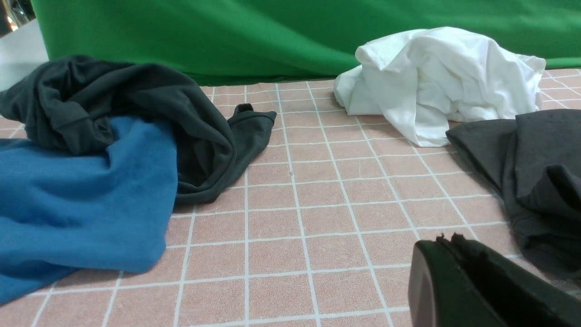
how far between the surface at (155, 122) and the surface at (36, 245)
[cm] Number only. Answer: 13.6
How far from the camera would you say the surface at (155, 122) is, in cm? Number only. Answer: 37.2
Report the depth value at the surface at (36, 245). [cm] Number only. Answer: 30.1
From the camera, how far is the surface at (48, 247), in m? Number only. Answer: 0.302
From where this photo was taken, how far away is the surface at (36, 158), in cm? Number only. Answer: 34.3
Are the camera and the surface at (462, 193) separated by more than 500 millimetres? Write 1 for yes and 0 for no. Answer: 0
